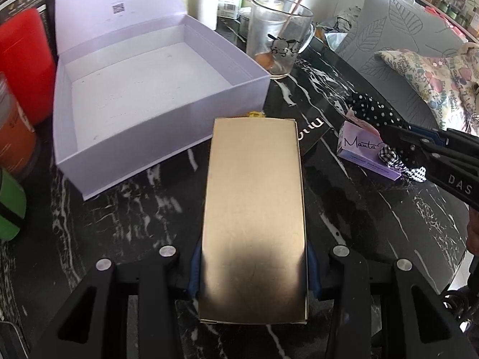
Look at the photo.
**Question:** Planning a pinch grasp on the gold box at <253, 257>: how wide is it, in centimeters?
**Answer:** 4.3 centimeters.

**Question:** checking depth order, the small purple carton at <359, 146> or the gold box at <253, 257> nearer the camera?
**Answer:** The gold box.

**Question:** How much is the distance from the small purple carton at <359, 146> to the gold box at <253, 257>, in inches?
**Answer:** 8.3 inches.

